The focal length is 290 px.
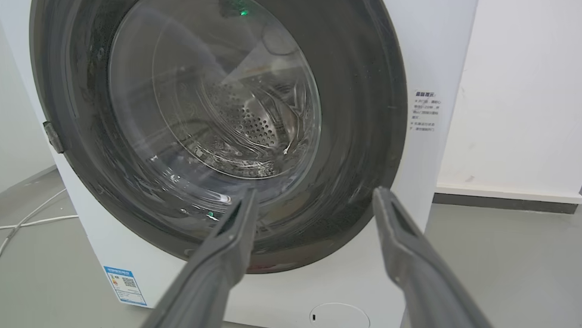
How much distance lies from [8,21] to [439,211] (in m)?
1.141

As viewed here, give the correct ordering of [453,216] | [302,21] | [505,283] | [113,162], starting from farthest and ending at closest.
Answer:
[453,216]
[505,283]
[113,162]
[302,21]

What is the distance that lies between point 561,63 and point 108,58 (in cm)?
107.1

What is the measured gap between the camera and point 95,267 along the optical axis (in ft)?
2.787

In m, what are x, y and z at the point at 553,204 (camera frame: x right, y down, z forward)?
(0.913, 0.139, 0.943)

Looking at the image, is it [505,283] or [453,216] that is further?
[453,216]

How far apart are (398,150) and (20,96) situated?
1346 mm

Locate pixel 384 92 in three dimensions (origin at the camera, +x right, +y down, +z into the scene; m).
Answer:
(0.097, -0.074, 0.305)

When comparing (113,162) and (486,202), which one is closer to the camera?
(113,162)

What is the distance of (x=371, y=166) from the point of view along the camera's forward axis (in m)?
0.345

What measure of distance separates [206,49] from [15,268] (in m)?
0.943

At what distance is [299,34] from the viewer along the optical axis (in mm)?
322

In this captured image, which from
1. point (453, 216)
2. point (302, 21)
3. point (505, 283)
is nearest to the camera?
point (302, 21)

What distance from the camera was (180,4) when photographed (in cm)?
37.7

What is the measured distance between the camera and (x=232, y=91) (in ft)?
1.435

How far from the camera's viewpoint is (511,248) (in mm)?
818

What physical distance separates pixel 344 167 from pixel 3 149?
131.0cm

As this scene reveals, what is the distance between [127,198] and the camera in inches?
19.00

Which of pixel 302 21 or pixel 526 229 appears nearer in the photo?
pixel 302 21

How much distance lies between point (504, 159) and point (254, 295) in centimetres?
89.7

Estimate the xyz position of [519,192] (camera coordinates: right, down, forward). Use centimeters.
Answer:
(79.2, 9.5, 96.0)

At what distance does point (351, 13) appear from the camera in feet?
0.927

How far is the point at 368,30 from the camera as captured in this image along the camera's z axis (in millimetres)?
283
